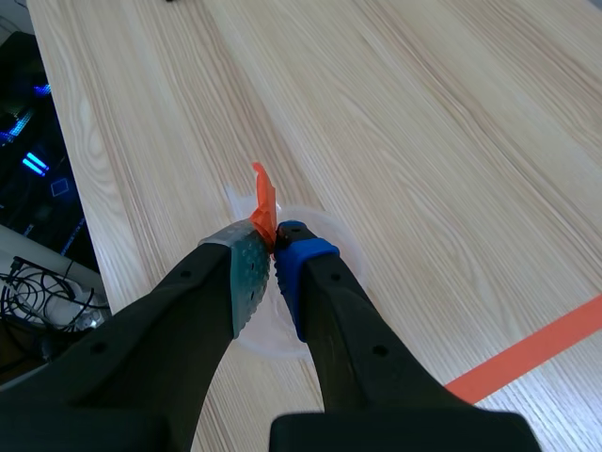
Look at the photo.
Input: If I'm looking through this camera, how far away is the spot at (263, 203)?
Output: about 12.9 centimeters
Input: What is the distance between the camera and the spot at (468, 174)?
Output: about 34.1 centimeters
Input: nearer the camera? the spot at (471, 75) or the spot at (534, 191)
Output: the spot at (534, 191)
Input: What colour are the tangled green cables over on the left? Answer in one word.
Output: Black
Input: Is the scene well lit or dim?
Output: Well lit overall
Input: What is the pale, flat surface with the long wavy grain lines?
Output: It is a tabletop with a light wood-grain finish.
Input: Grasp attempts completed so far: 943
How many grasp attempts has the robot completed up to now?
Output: The robot has completed 943 grasp attempts so far.
